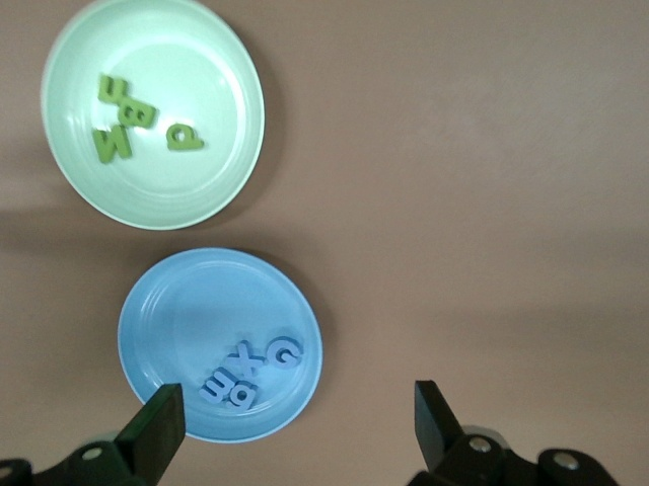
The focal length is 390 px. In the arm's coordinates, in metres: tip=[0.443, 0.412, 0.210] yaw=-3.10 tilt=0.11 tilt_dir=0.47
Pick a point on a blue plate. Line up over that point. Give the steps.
Blue plate: pixel (215, 323)
Where the gripper would land: (335, 270)
Error right in the picture ≈ -0.120 m
Error up in the picture ≈ -0.054 m
Picture right, in the arm's axes = (cos(yaw), sin(yaw)) = (cos(-3.10), sin(-3.10)) = (-0.999, -0.042)
Picture up, in the arm's axes = (-sin(yaw), cos(yaw)) = (0.042, -0.999)
Move = error right * picture right + error up * picture up = -0.120 * (-0.999, -0.042) + (-0.054) * (0.042, -0.999) = (0.118, 0.059) m
Goal = tip + move = (0.443, 0.412) + (0.118, 0.059) = (0.561, 0.471) m
Length of the move = sqrt(0.118^2 + 0.059^2) = 0.132 m
Lined up to begin with (within 0.02 m)? 0.132 >= 0.02, so no
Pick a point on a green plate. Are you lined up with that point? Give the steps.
Green plate: pixel (184, 63)
Where the gripper would land: (335, 270)
Error right in the picture ≈ -0.132 m
Error up in the picture ≈ 0.192 m
Picture right, in the arm's axes = (cos(yaw), sin(yaw)) = (cos(-3.10), sin(-3.10)) = (-0.999, -0.042)
Picture up, in the arm's axes = (-sin(yaw), cos(yaw)) = (0.042, -0.999)
Move = error right * picture right + error up * picture up = -0.132 * (-0.999, -0.042) + 0.192 * (0.042, -0.999) = (0.140, -0.186) m
Goal = tip + move = (0.443, 0.412) + (0.140, -0.186) = (0.583, 0.226) m
Length of the move = sqrt(0.140^2 + (-0.186)^2) = 0.233 m
Lined up (within 0.02 m)? 0.233 >= 0.02, so no
